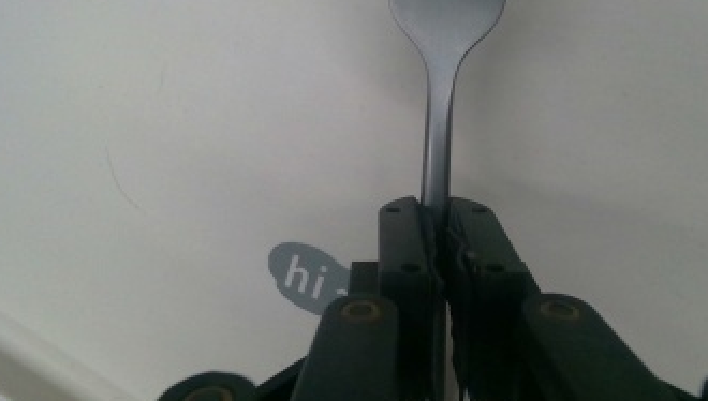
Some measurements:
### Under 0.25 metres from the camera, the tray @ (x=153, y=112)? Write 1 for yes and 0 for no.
1

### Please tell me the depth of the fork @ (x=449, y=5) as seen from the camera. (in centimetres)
8.3 centimetres

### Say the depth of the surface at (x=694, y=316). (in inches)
4.2 inches

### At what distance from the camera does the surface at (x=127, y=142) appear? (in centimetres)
14.6 centimetres

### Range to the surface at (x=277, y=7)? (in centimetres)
12.8 centimetres

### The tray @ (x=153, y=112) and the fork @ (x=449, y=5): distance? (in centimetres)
9.7 centimetres

